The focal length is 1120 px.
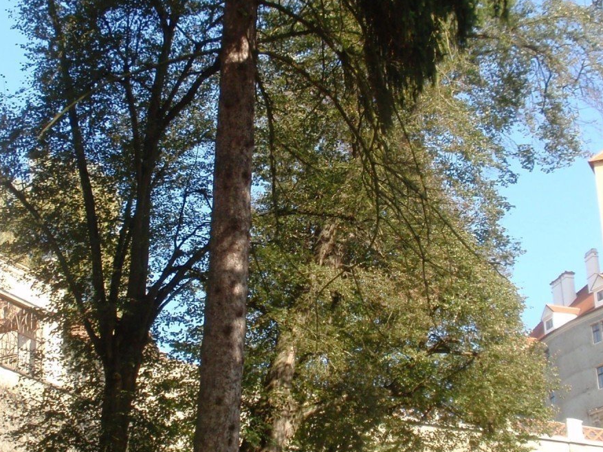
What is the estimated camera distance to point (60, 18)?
39.7 ft

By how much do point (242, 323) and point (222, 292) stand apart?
302 mm

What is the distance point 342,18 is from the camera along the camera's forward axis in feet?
39.5

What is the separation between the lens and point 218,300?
29.7ft

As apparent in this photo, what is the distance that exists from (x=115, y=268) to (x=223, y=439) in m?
3.41

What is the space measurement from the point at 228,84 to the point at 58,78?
3.24 metres

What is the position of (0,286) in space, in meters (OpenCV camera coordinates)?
(-6.32, 1.28, 23.79)

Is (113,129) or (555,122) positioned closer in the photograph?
(113,129)

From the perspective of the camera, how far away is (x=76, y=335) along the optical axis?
13.0 metres

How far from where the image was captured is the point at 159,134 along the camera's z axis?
452 inches

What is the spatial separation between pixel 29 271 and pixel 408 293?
190 inches

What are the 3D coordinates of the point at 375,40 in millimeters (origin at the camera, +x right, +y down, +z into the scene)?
(634, -1595, 9643)

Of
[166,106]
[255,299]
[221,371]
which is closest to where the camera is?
[221,371]

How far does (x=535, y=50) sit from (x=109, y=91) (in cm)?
632

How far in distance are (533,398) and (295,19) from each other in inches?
370

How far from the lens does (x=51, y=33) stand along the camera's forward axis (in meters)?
12.2

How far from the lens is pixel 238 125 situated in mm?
9510

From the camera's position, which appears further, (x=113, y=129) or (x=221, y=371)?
(x=113, y=129)

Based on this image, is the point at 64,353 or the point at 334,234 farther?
the point at 334,234

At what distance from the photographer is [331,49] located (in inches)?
479

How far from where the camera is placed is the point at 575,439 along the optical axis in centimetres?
4240

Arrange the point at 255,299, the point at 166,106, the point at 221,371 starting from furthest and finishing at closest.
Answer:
the point at 255,299, the point at 166,106, the point at 221,371

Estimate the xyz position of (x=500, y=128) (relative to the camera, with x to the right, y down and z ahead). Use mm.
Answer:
(2936, -1433, 16428)
